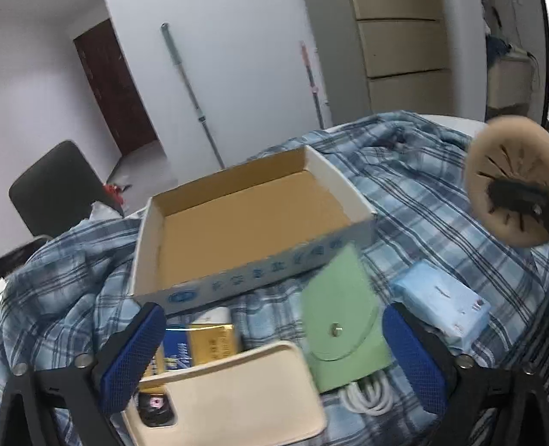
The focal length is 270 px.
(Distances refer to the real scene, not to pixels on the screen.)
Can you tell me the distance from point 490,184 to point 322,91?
4.801ft

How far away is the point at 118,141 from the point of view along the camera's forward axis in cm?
344.4

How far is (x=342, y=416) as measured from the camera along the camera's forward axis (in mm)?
140

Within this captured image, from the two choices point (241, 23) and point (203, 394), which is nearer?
point (203, 394)

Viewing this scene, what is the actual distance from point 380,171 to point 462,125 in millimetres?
288

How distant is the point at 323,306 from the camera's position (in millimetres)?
189

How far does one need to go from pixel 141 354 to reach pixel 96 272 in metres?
0.27

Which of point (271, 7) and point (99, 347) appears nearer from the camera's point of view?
point (99, 347)

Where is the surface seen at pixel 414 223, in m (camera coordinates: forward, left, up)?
(0.264, -0.154, 0.000)

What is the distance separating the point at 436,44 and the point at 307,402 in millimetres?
1369

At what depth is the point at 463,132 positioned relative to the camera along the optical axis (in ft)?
1.31

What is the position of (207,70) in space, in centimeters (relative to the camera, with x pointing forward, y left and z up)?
(114.3, 33.5, 77.0)

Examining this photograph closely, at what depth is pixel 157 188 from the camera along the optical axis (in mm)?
2356

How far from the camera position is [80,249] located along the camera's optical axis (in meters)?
0.27

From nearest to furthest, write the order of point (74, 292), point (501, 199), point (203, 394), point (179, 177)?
point (501, 199) → point (203, 394) → point (74, 292) → point (179, 177)

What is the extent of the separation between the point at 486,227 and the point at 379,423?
0.498 feet

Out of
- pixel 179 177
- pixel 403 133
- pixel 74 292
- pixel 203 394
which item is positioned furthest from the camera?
pixel 179 177

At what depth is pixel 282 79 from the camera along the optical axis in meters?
1.27

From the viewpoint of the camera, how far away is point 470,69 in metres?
1.02

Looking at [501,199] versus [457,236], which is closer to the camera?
[501,199]

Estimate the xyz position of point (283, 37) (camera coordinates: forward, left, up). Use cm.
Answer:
(113.6, -4.8, 96.9)

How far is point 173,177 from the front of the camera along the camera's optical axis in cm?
244.2

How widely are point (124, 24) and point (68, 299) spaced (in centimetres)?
132.3
